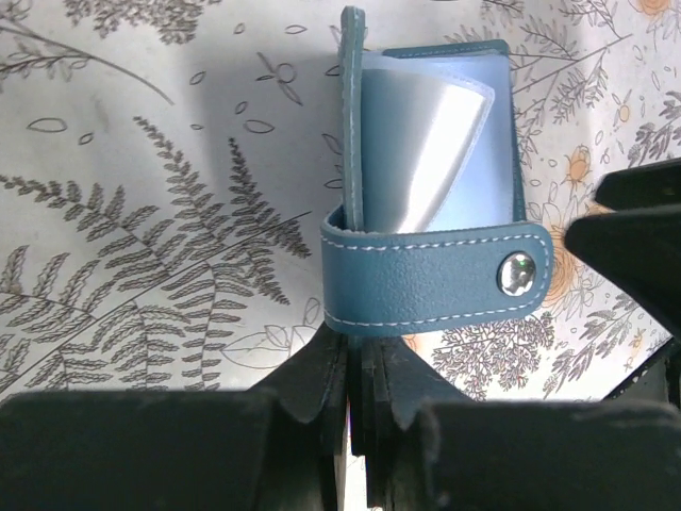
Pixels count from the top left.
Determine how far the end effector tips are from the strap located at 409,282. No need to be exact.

6 centimetres in a straight line.

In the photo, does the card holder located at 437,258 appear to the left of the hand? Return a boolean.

False

